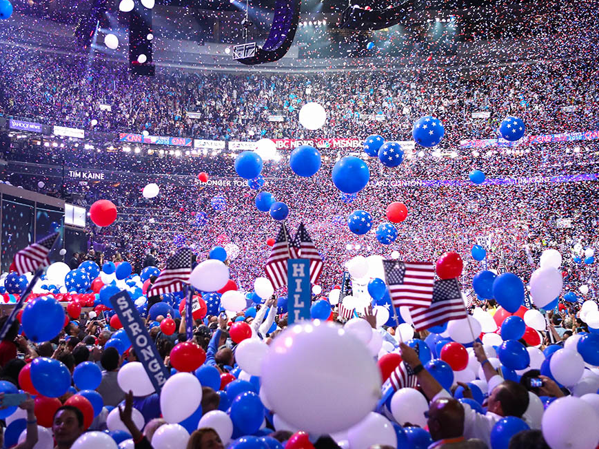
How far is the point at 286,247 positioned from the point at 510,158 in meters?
21.7

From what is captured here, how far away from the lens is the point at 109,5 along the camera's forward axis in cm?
2199

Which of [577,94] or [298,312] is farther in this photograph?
[577,94]

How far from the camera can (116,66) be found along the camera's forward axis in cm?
2512

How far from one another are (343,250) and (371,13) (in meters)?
12.4

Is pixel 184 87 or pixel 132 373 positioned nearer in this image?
pixel 132 373

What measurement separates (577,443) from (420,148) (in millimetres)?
23593

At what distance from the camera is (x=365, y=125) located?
25.9m

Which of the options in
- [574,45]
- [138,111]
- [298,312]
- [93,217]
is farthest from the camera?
[138,111]

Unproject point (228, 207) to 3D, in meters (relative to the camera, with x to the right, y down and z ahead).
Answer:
(-3.01, -0.72, 24.84)

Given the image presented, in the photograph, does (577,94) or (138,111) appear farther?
(138,111)

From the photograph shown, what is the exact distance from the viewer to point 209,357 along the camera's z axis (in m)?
5.08

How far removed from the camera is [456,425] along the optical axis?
273 cm

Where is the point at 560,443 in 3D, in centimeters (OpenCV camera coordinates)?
(116, 98, 265)

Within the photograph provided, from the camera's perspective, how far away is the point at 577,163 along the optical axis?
22155mm

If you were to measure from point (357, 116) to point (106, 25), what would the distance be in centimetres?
1111

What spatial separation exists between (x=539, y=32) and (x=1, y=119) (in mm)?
20836

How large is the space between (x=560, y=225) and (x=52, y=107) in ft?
66.6

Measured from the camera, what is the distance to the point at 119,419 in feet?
10.7

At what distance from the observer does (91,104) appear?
24740mm

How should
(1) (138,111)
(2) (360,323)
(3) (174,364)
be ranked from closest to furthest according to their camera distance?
(3) (174,364) → (2) (360,323) → (1) (138,111)

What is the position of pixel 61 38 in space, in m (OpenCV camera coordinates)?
(-9.86, -7.70, 24.08)

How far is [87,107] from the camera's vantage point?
80.6 feet
